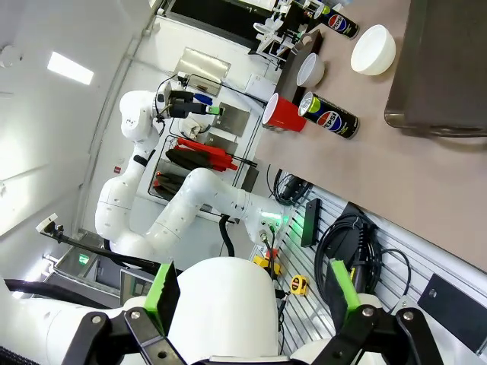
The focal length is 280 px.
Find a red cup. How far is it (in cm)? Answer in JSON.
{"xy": [281, 112], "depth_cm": 75.4}
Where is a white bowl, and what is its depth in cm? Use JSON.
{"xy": [374, 51], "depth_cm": 42.4}
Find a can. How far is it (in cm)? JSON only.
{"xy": [316, 109], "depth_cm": 47.6}
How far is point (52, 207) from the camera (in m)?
3.08
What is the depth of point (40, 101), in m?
2.03
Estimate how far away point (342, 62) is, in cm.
66.1
